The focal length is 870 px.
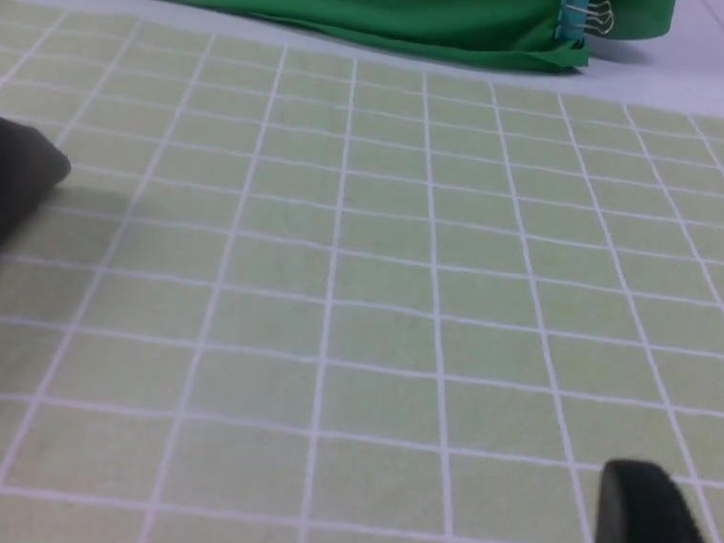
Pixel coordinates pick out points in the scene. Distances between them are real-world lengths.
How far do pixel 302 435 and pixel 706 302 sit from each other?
0.23 meters

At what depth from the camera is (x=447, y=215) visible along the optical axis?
18.02 inches

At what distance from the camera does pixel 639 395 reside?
0.36 meters

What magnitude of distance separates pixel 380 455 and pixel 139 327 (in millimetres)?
111

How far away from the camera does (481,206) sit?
471mm

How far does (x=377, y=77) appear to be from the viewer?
0.60 meters

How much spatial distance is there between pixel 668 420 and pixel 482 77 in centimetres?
34.5

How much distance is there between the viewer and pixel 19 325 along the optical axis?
0.34 metres

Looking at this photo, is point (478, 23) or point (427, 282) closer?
point (427, 282)

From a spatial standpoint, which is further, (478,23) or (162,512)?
(478,23)

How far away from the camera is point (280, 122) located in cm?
51.8

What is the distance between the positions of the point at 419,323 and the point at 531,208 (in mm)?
134

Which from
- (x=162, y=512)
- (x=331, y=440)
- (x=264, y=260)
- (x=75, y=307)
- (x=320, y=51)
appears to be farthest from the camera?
(x=320, y=51)

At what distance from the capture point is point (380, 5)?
2.151 feet

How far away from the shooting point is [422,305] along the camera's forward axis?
38.9cm

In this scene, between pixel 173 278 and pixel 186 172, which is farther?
pixel 186 172

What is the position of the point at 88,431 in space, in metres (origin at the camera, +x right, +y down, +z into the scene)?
(-0.093, 0.055, 0.302)

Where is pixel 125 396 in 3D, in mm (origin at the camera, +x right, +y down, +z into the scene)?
(-84, 45, 318)

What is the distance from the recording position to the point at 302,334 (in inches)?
14.19

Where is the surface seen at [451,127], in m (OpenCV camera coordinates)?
(0.056, -0.091, 0.547)

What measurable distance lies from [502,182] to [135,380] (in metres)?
0.26

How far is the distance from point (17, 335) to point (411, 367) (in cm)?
15.0

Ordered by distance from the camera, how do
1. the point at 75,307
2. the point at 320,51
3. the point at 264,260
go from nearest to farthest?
the point at 75,307, the point at 264,260, the point at 320,51
